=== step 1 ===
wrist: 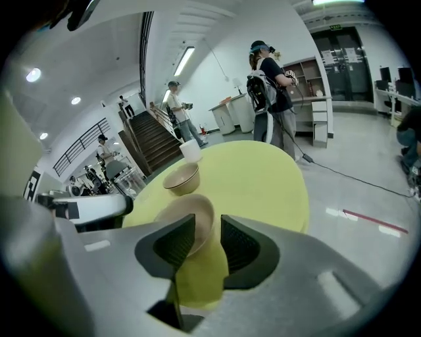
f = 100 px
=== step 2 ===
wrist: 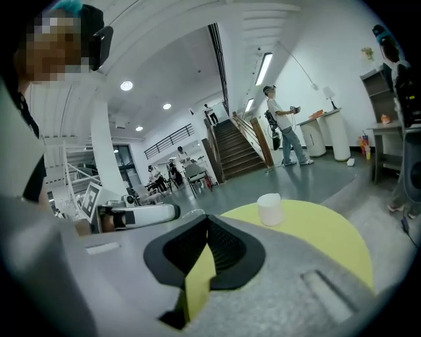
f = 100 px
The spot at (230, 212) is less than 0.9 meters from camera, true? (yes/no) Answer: Yes.
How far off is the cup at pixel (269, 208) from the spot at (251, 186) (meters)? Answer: From the spot at (251, 186) to the cup at pixel (269, 208) it is 1.59 meters.
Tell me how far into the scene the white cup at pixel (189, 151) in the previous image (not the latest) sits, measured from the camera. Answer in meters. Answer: Looking through the camera, the white cup at pixel (189, 151) in the previous image (not the latest) is about 0.44 meters away.
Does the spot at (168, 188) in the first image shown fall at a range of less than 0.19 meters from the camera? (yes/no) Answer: No.
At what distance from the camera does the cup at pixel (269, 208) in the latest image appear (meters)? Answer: From where the picture was taken, the cup at pixel (269, 208) in the latest image is about 0.28 meters away.
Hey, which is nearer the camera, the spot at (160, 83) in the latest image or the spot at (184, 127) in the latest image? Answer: Between the spot at (160, 83) in the latest image and the spot at (184, 127) in the latest image, the one closer to the camera is the spot at (160, 83) in the latest image.
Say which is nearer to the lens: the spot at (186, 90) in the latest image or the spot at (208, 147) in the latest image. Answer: Of the spot at (186, 90) in the latest image and the spot at (208, 147) in the latest image, the lower depth value goes to the spot at (208, 147) in the latest image.
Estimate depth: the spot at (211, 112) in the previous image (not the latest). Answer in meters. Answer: The distance between the lens and the spot at (211, 112) in the previous image (not the latest) is 3.12 meters.
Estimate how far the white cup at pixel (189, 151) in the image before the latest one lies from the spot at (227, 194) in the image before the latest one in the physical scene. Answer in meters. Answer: The 3D distance between the spot at (227, 194) in the image before the latest one and the white cup at pixel (189, 151) in the image before the latest one comes to 0.28 meters.
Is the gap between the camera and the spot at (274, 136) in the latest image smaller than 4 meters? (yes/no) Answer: Yes.
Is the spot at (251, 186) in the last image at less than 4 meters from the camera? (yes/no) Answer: Yes.
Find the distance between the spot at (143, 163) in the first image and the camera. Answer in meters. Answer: Looking through the camera, the spot at (143, 163) in the first image is about 2.25 meters away.
